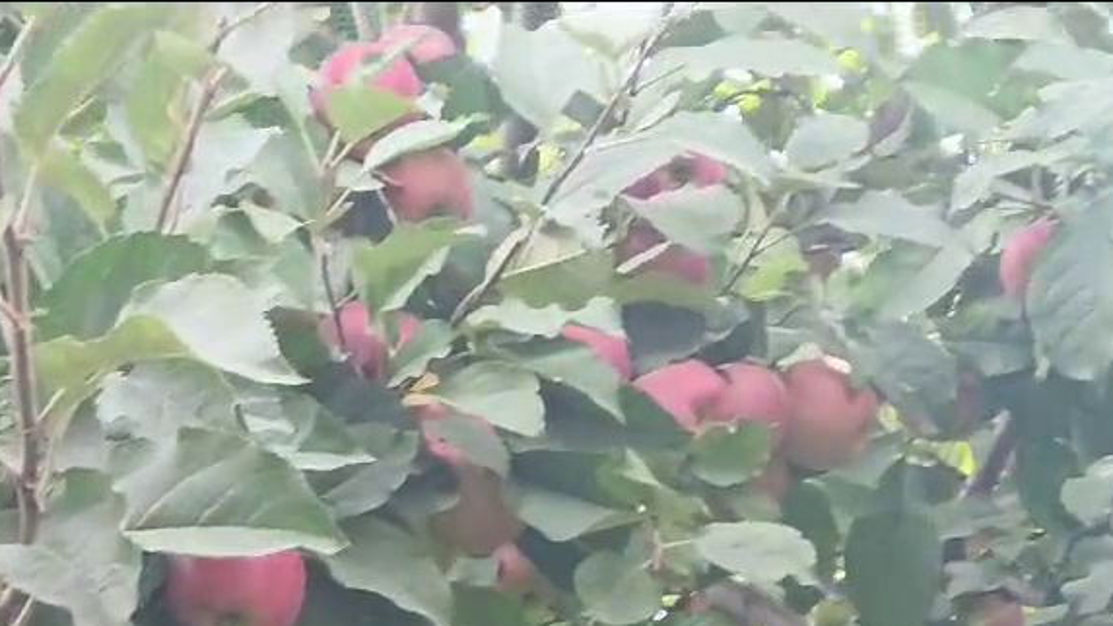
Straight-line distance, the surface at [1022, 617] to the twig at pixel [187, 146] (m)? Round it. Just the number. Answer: 0.7
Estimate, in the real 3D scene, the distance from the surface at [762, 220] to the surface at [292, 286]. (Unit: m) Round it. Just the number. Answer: 0.4
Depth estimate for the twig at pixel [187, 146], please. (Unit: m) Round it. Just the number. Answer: 1.3
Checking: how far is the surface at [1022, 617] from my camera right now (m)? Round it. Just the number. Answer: 1.8
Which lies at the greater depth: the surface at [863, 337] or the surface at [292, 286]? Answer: surface at [863, 337]
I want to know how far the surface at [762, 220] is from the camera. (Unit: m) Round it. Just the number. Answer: 1.7
